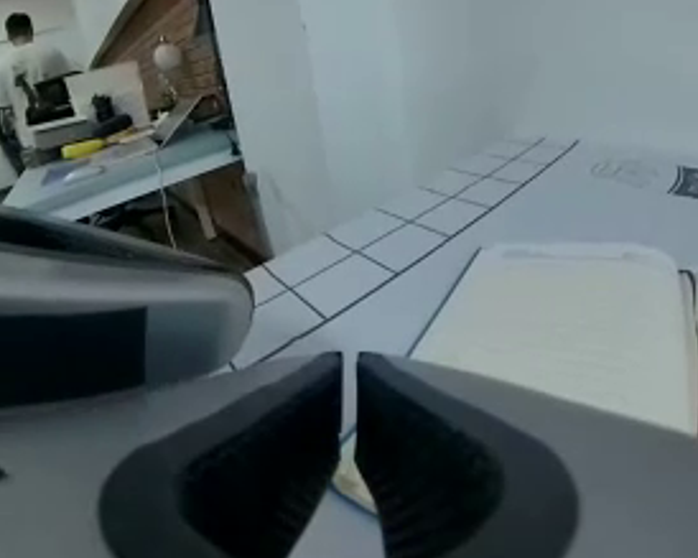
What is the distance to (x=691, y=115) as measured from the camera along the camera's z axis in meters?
0.347

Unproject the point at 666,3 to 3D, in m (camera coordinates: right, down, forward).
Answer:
(0.381, -0.291, 0.294)

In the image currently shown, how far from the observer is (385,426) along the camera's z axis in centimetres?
9.9

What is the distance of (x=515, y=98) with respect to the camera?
0.514 m

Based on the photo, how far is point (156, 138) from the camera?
1.070 m

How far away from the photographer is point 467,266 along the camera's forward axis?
0.298 metres

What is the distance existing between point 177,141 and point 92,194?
0.298 metres

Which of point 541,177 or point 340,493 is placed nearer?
point 340,493

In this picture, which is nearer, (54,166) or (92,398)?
(92,398)

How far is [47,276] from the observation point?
0.220 feet

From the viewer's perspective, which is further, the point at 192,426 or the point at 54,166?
the point at 54,166

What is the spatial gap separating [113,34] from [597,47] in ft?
10.837

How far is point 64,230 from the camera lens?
0.327ft

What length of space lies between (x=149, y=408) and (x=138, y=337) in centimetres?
1.5

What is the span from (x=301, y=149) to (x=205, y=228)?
1.714 metres

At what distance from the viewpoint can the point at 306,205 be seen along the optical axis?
767mm

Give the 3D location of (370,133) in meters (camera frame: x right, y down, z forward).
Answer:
(0.041, -0.263, 0.668)

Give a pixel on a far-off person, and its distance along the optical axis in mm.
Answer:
(24, 59), 1937 mm
